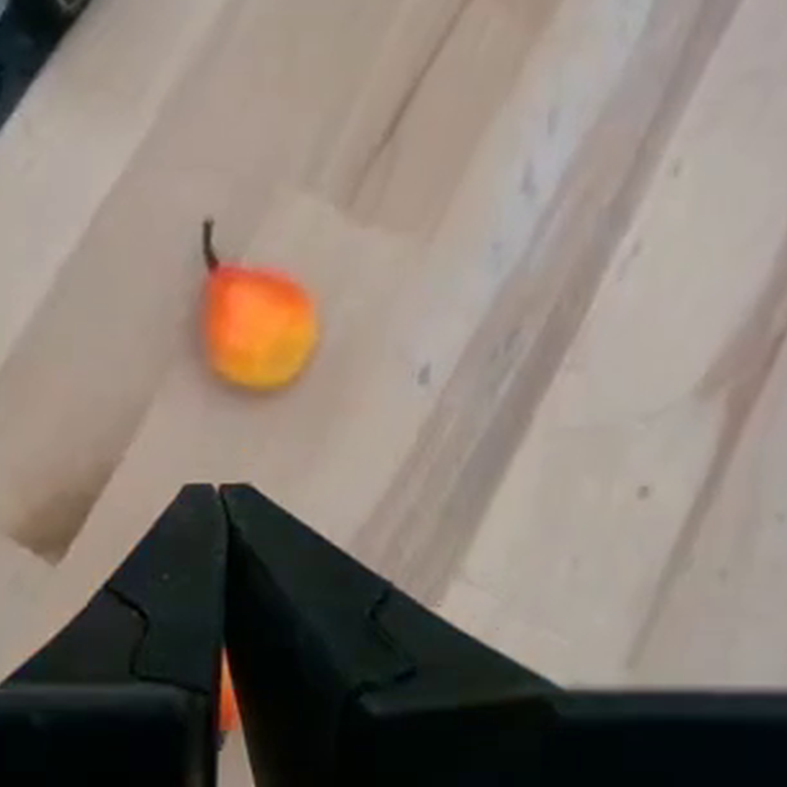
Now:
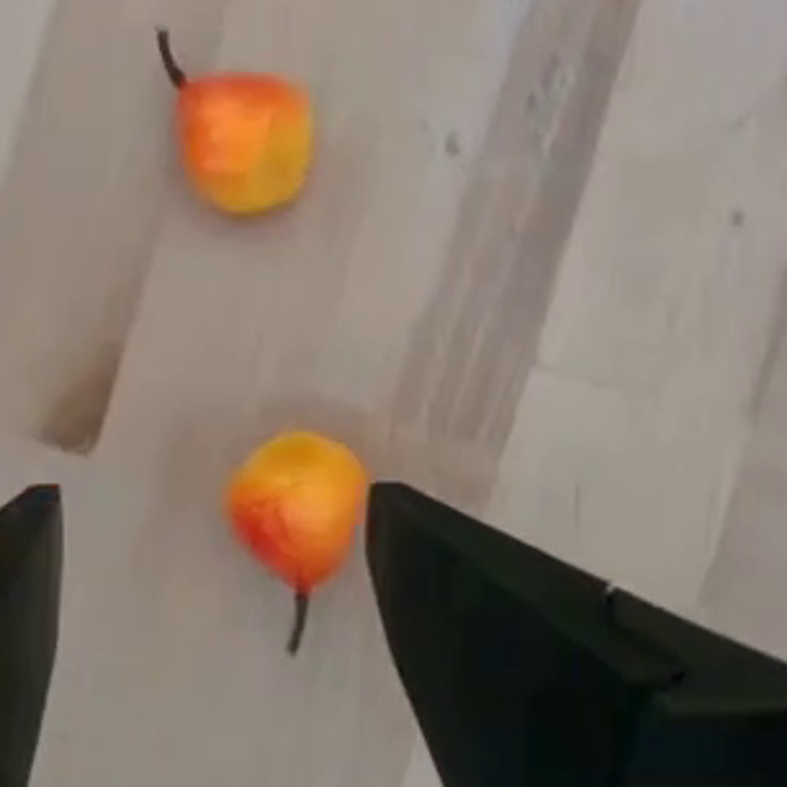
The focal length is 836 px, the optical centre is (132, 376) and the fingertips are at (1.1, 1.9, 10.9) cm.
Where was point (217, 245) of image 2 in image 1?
[213, 405]
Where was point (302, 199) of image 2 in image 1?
[294, 386]
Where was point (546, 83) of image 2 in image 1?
[508, 344]
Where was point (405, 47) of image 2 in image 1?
[401, 285]
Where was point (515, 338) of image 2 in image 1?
[446, 546]
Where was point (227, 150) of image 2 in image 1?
[240, 331]
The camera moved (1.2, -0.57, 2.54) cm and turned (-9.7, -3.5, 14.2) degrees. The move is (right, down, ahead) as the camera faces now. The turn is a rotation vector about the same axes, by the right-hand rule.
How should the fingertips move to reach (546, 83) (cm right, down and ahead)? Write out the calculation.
Match in image 1: (508, 344)
Lens distortion: small, but the shift is too small to rely on once the turn is undone
Estimated depth ≈ 19.0 cm
Right of the camera = (x - centre x) * depth / focal length = (546 - 132) * 19.0 / 836 = 9.4 cm
Down from the camera = (y - centre y) * depth / focal length = (83 - 376) * 19.0 / 836 = -6.7 cm
From the fingertips = (right, down, depth) - fingertips = (9.4, -6.7, 19.0) - (1.1, 1.9, 10.9) = (8.3, -8.6, 8.1) cm
Between the fingers? no
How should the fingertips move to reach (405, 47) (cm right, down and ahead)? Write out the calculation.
Match in image 1: (401, 285)
Lens distortion: small, but the shift is too small to rely on once the turn is undone
Estimated depth ≈ 19.9 cm
Right of the camera = (x - centre x) * depth / focal length = (405 - 132) * 19.9 / 836 = 6.5 cm
Down from the camera = (y - centre y) * depth / focal length = (47 - 376) * 19.9 / 836 = -7.8 cm
From the fingertips = (right, down, depth) - fingertips = (6.5, -7.8, 19.9) - (1.1, 1.9, 10.9) = (5.4, -9.7, 9.0) cm
Between the fingers? no
